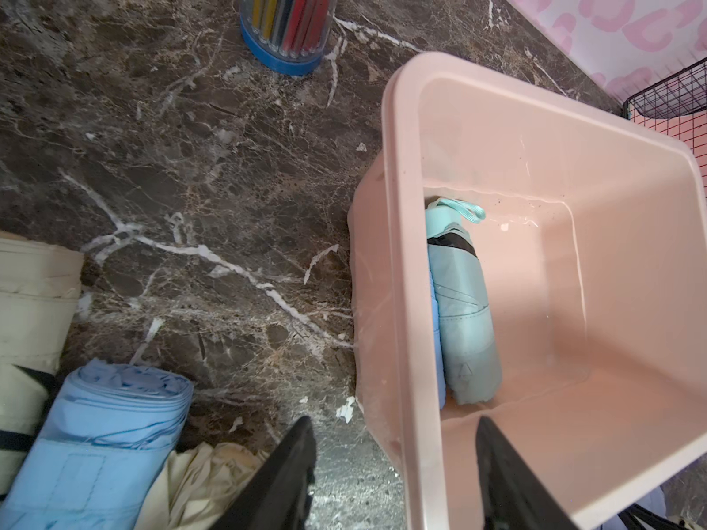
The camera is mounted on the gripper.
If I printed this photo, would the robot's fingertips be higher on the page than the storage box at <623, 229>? no
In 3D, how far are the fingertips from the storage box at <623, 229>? roughly 30.2cm
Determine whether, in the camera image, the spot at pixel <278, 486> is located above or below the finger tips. below
